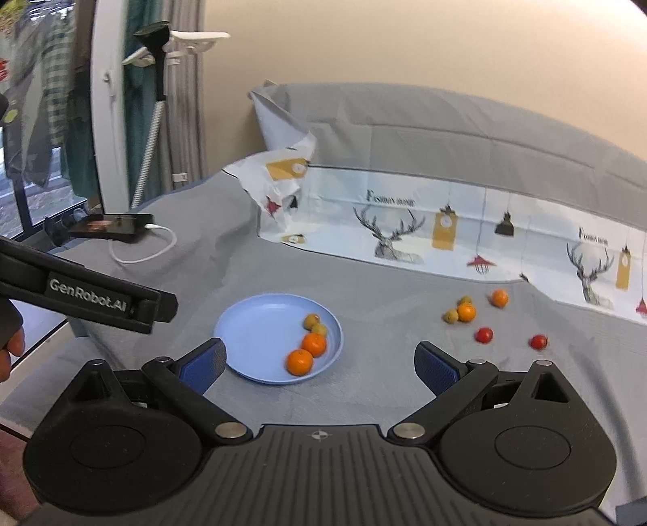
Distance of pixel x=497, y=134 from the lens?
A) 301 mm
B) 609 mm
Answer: B) 609 mm
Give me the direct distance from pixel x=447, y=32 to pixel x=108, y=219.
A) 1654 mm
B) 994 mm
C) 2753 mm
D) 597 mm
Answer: B) 994 mm
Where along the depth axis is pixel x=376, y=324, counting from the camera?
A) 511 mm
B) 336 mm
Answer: A) 511 mm
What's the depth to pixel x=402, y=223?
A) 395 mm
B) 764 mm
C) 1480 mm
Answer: B) 764 mm
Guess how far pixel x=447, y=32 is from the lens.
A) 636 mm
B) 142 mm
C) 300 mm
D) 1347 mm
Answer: A) 636 mm
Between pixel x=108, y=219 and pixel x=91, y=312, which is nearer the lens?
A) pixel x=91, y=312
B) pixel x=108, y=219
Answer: A) pixel x=91, y=312
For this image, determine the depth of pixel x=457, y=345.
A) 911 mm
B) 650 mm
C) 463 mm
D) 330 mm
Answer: C) 463 mm
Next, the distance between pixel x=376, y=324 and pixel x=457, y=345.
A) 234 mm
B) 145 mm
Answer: B) 145 mm
